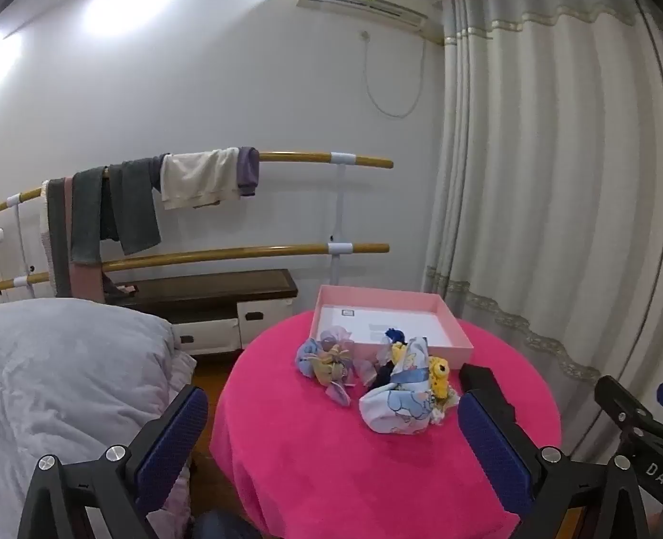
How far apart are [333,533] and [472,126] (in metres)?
2.015

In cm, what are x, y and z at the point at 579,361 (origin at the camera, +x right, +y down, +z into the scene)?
(116.7, 39.0, 100.9)

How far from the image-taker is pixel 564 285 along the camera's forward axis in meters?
1.131

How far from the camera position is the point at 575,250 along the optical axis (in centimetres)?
106.8

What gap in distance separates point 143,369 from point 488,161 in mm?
1929

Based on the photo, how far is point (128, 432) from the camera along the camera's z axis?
16.30 inches

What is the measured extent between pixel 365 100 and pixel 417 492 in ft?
7.232

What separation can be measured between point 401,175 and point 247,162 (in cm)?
119.1

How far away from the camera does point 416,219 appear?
239.6cm

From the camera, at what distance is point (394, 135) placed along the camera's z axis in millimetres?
2074

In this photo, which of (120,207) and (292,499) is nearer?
(292,499)

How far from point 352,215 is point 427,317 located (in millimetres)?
1548

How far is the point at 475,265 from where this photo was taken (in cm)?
175.6

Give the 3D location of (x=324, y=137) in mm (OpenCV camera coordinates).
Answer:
(-53, -911, 1933)

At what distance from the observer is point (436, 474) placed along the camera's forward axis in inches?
12.79

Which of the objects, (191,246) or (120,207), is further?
(191,246)

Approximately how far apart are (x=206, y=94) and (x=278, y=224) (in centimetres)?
105.5

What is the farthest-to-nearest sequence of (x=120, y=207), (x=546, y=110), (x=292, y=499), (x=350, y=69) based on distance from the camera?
(x=350, y=69), (x=120, y=207), (x=546, y=110), (x=292, y=499)

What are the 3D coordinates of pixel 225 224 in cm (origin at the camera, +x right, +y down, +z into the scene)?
(-72.5, -32.2, 196.8)

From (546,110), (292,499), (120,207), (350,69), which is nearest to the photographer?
(292,499)

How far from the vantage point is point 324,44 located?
166.0cm

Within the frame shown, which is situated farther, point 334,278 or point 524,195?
point 334,278

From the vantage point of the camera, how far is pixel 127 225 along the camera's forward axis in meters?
1.438
